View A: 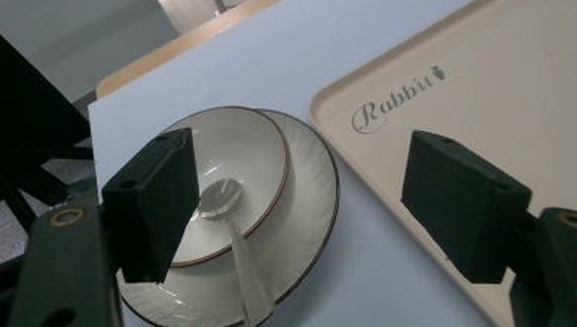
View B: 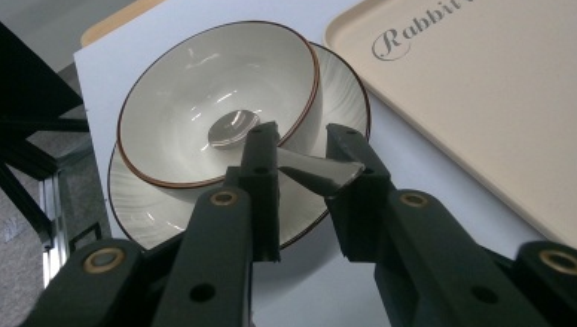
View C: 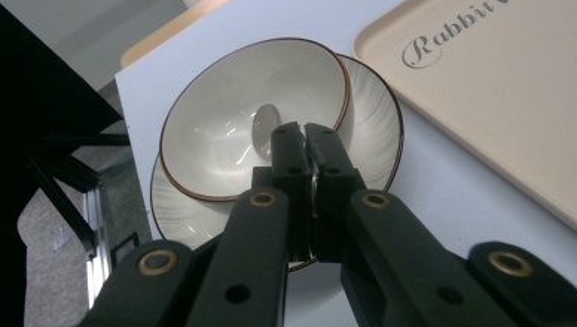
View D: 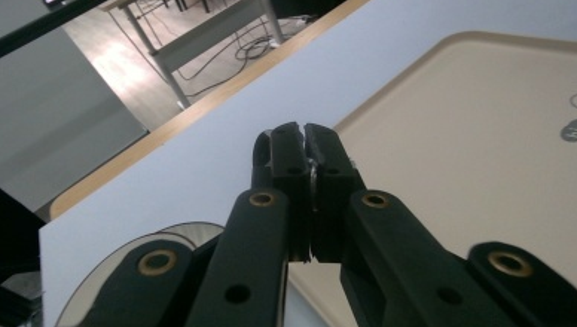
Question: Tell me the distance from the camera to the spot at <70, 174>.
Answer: It's about 162.7 cm away.

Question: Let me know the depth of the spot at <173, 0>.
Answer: About 372.9 cm.

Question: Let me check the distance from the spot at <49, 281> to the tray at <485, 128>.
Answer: roughly 49.0 cm

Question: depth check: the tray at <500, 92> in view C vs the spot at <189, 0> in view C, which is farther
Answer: The spot at <189, 0> in view C is further.

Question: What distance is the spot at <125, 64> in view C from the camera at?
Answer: Roughly 47.6 cm.

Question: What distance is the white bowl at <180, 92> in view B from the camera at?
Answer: Roughly 20.9 cm.

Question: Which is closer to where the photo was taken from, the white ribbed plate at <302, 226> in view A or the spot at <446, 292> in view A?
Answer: The spot at <446, 292> in view A is nearer.

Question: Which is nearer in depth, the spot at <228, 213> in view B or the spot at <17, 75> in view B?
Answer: The spot at <228, 213> in view B is closer to the camera.

